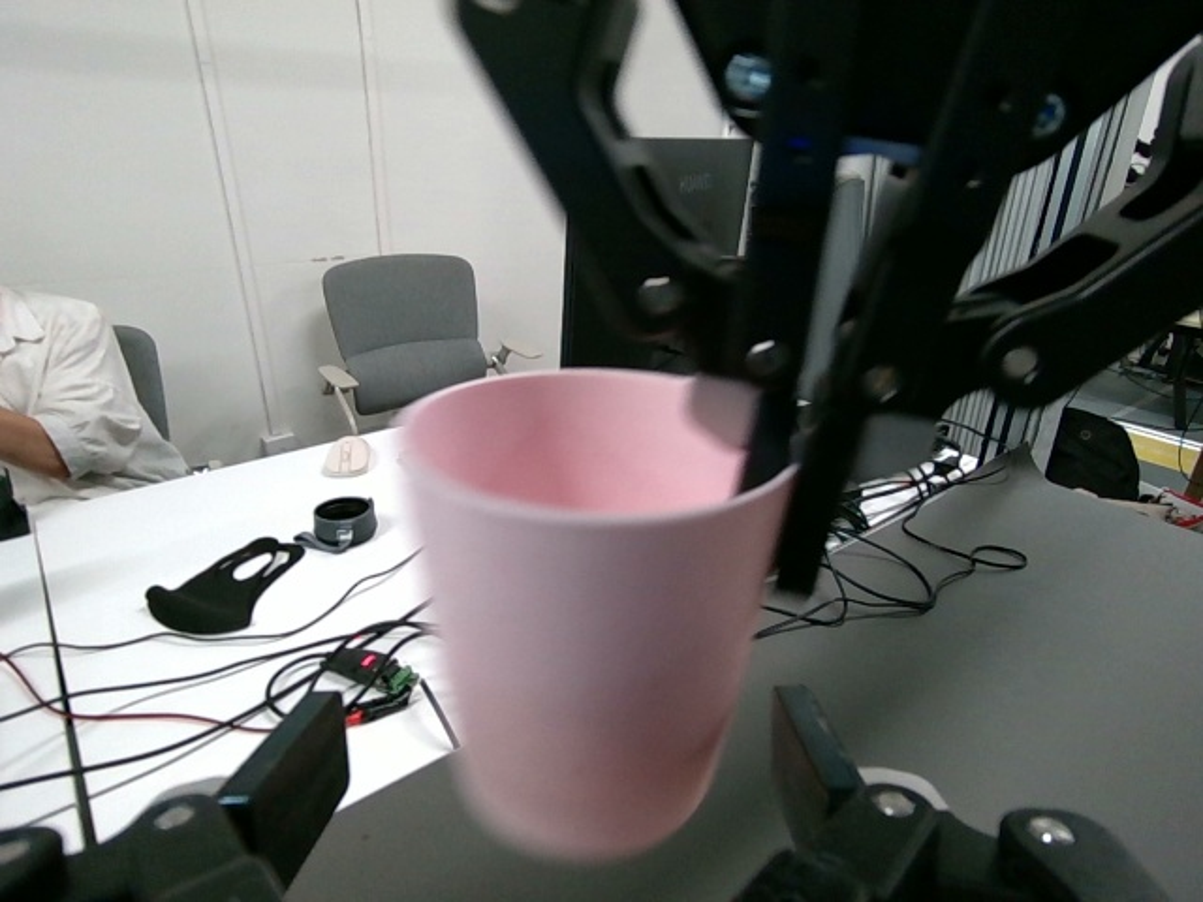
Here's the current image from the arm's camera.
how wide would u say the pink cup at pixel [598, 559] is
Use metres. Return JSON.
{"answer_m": 0.063}

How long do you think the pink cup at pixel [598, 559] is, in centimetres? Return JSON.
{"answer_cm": 11.0}

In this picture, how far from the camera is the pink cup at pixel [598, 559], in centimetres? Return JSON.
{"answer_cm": 12.2}

